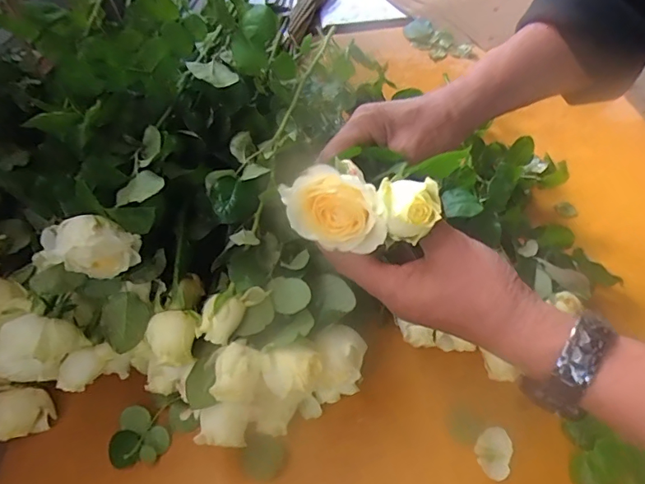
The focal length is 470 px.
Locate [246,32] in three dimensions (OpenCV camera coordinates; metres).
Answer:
(-0.073, -0.202, 0.464)

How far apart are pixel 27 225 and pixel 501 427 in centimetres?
48.9

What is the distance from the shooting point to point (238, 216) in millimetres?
433

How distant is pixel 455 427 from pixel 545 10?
37.1cm

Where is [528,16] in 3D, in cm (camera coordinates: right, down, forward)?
(17.7, -19.4, 39.5)

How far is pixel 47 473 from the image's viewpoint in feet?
1.459

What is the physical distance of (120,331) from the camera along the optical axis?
414 mm

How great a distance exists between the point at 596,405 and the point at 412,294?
0.117 meters

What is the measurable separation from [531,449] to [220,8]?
0.510 m

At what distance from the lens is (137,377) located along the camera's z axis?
466 mm

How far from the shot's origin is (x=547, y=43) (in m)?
0.372

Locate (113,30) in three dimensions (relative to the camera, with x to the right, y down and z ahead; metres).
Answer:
(-0.228, -0.232, 0.536)

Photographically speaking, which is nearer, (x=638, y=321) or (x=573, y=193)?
(x=638, y=321)

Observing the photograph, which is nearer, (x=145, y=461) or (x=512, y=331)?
(x=512, y=331)

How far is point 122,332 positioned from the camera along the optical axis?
41.4 centimetres

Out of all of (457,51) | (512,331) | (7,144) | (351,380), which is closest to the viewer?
(512,331)

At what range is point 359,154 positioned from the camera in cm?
35.2

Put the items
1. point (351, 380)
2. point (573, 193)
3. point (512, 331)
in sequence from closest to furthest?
point (512, 331)
point (351, 380)
point (573, 193)

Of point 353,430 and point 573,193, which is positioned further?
point 573,193

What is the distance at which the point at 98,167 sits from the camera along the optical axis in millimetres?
411

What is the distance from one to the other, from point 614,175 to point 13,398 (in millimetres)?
737

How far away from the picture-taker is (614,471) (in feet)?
1.224

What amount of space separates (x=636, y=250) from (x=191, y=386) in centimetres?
50.0
